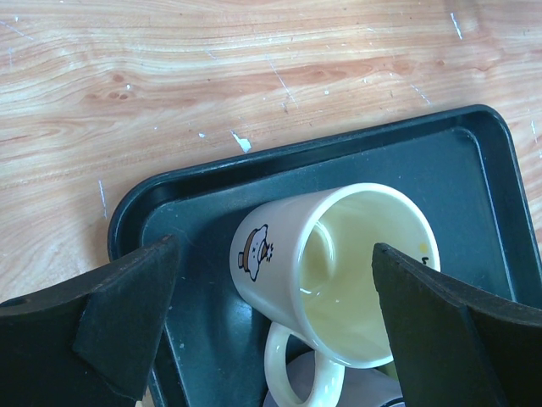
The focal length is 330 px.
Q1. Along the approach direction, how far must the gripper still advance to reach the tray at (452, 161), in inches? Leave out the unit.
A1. 5.8

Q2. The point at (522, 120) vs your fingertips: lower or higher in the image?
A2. higher

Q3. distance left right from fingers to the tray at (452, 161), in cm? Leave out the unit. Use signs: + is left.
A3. -16.0

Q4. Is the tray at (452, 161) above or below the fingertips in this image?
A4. above

